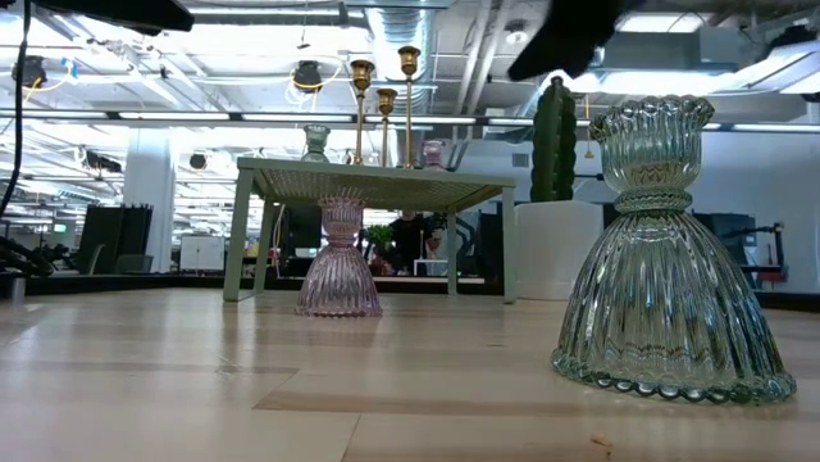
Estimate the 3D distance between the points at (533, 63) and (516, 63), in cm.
1.5
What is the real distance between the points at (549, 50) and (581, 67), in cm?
8.6
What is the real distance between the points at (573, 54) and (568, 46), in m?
0.027
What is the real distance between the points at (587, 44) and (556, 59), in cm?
2.7
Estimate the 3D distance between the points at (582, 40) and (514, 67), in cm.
6.0
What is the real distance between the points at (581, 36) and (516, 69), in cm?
5.9
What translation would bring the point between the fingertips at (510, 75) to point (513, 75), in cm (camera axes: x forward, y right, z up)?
-0.4, 0.1, -0.2
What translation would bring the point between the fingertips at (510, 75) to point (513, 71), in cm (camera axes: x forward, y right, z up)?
-0.5, 0.1, 0.2
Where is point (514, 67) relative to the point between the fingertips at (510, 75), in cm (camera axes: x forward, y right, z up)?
-0.6, 0.2, 0.5
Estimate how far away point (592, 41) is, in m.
0.364
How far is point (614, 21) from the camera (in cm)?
37.1
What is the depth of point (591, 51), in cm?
43.4
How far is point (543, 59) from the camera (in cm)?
37.8
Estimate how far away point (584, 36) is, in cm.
36.2
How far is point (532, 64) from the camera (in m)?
0.382
